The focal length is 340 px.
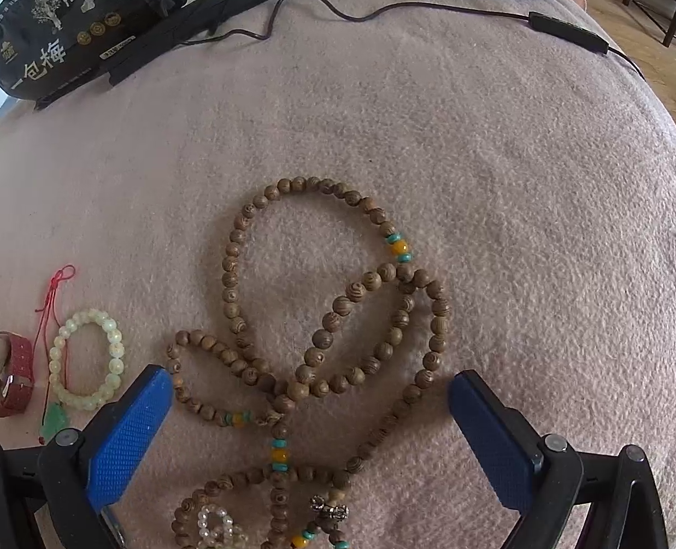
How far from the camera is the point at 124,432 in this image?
0.071 meters

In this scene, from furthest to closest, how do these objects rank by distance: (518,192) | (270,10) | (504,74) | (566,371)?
(270,10), (504,74), (518,192), (566,371)

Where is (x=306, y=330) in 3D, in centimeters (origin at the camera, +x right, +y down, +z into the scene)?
(-1.2, 2.1, 12.6)

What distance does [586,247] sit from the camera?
4.66 inches

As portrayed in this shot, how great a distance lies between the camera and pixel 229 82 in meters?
0.185

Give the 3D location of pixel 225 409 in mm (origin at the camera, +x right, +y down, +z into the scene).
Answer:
(-43, 53, 119)

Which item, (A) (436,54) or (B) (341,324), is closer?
(B) (341,324)

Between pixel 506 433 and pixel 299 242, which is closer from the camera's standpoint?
pixel 506 433

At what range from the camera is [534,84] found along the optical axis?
151mm

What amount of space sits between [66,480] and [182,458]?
0.256ft

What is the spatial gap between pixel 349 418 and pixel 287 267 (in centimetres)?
6.4

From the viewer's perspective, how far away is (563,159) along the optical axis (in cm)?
13.3

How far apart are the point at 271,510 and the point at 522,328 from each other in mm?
114

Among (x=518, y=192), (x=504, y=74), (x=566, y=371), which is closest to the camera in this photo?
(x=566, y=371)

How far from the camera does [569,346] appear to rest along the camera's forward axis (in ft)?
0.354

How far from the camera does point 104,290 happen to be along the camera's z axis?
0.483ft

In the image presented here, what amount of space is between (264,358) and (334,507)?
0.207 feet

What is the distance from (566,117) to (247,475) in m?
0.231

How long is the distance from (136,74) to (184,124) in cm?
12.2

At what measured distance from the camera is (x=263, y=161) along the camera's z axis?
0.511ft

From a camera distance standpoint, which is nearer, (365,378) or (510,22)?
(365,378)

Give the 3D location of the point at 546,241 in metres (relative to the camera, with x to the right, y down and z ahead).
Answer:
(0.089, -0.014, 0.123)

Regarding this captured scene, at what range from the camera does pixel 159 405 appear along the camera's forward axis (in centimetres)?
9.6
